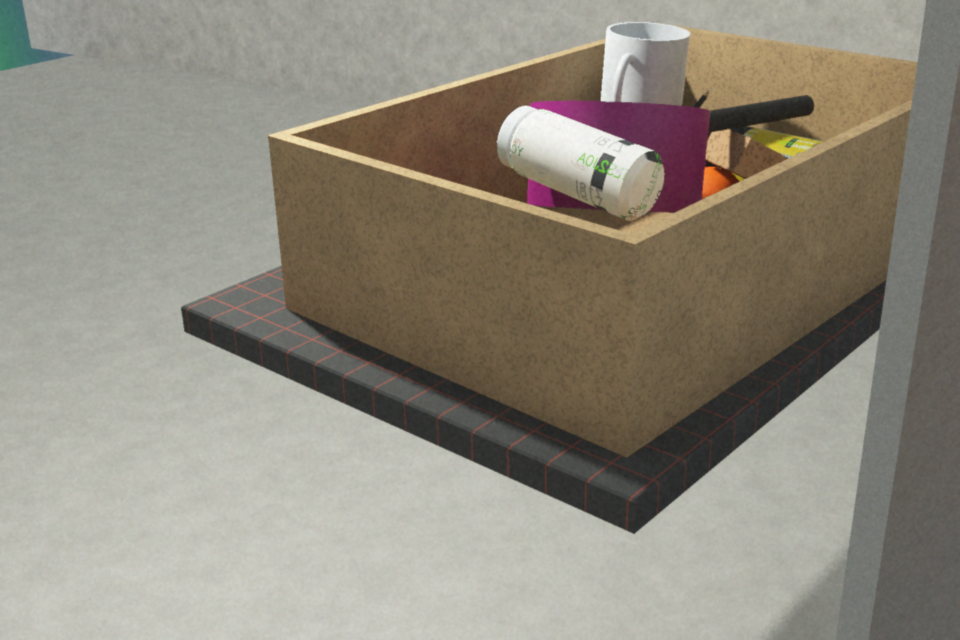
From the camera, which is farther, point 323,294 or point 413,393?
point 323,294

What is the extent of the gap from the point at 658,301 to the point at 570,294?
0.208ft

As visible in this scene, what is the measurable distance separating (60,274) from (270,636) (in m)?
1.714

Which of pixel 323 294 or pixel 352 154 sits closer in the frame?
pixel 352 154

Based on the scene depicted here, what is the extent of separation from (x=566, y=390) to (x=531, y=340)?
0.153 ft

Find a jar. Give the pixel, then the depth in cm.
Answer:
[581,162], 96.7 cm

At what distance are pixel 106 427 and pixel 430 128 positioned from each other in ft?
5.169

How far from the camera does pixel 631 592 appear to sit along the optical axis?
1.963 metres

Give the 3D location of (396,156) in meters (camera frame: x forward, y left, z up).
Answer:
(1.143, 0.082, 0.160)

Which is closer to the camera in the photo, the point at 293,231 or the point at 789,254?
the point at 789,254

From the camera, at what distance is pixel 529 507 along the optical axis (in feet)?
7.188

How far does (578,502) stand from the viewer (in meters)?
0.852

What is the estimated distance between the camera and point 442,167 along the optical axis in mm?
1196

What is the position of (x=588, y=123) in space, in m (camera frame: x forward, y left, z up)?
(1.032, -0.096, 0.174)

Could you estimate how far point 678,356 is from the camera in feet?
2.880

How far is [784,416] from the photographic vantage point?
246.9cm

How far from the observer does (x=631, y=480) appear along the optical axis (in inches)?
32.92

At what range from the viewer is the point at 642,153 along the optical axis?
950 mm
